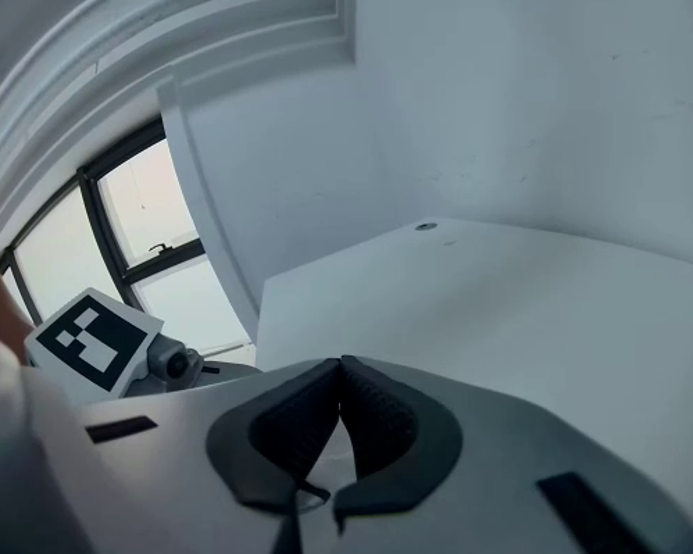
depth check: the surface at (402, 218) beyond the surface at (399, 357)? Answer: Yes.
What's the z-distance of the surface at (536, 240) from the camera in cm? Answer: Approximately 33.4 centimetres.
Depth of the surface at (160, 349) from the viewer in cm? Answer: Approximately 10.9 centimetres.
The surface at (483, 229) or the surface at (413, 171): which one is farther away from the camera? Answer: The surface at (413, 171).
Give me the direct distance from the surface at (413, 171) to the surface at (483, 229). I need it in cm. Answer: Approximately 47.6 centimetres.
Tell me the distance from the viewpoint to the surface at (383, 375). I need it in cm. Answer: Approximately 8.7 centimetres.
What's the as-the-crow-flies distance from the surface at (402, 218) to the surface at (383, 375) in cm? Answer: Approximately 109.3 centimetres.
